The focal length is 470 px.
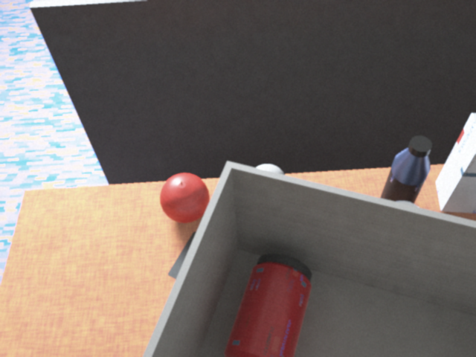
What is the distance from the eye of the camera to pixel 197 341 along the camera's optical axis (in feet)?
2.084

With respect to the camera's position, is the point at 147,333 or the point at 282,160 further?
the point at 282,160

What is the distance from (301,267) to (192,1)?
1.928 feet

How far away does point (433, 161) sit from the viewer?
1427 mm

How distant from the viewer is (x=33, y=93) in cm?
216.0

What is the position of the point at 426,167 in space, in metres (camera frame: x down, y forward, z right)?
(-0.016, 0.692, 0.275)

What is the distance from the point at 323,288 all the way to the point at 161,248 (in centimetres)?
26.4

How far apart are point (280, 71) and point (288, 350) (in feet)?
2.271

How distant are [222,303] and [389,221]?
284mm

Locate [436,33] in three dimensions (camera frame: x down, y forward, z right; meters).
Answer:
(-0.318, 1.043, 0.436)

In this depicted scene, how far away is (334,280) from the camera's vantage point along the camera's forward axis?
72.4cm

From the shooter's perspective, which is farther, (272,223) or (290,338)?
(272,223)

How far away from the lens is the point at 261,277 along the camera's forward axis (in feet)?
2.116

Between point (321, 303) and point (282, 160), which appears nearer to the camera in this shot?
point (321, 303)

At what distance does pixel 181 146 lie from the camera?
131.2cm

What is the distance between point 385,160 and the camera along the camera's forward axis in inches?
55.46

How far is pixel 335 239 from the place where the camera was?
0.639 m
